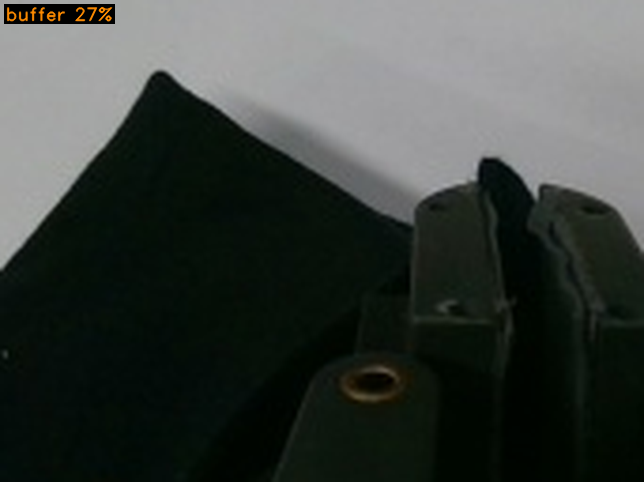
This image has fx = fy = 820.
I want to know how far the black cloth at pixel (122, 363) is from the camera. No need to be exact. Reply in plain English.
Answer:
It's 18 centimetres away.
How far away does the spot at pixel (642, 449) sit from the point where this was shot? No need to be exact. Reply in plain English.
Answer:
It's about 8 centimetres away.
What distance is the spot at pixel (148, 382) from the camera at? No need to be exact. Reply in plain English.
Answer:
Looks like 18 centimetres.
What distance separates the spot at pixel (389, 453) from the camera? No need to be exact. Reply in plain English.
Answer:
6 centimetres or so.
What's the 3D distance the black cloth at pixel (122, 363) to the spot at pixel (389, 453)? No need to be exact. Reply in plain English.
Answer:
Straight line: 13 centimetres.
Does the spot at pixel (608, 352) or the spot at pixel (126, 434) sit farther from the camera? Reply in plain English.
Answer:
The spot at pixel (126, 434) is more distant.
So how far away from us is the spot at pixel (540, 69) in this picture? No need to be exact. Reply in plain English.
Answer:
About 19 centimetres.
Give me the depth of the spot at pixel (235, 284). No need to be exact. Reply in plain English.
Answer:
It's about 18 centimetres away.
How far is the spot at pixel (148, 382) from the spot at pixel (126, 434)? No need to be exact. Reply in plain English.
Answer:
Best guess: 1 centimetre.
